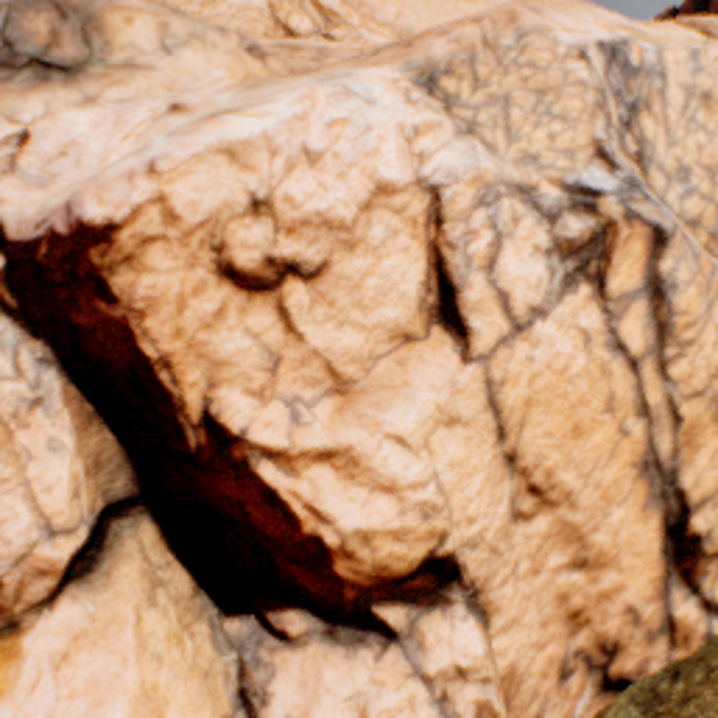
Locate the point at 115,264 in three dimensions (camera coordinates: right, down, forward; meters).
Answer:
(-3.96, -1.52, 14.52)

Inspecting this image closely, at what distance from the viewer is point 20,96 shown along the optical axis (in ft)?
71.6

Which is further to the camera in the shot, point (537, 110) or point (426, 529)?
point (537, 110)

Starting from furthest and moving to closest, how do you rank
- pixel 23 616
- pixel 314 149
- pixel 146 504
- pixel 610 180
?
1. pixel 610 180
2. pixel 146 504
3. pixel 314 149
4. pixel 23 616

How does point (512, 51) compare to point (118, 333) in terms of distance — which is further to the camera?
point (512, 51)

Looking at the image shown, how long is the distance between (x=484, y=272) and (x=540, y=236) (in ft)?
4.51

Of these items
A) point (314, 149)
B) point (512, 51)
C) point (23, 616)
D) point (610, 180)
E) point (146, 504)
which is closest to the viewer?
point (23, 616)

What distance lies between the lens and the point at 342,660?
1618 centimetres

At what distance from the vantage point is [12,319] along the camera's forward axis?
51.8 ft

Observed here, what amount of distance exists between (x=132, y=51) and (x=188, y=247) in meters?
11.9

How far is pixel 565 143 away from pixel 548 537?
818 centimetres

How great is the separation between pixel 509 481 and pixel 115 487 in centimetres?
747

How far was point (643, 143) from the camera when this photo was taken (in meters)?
21.1

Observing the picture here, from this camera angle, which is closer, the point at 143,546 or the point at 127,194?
the point at 127,194

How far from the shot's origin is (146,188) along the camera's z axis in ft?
47.4

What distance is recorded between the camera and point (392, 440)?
1570 cm

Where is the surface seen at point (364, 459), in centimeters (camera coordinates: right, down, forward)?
(8, 177, 1548)

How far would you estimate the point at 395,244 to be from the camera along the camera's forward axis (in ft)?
54.2

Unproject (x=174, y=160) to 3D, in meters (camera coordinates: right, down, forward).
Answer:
(-3.04, -3.23, 14.77)

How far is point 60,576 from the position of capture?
584 inches

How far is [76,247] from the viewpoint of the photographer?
47.3 ft

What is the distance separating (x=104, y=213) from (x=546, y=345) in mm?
8519

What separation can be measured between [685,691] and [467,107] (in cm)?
1439
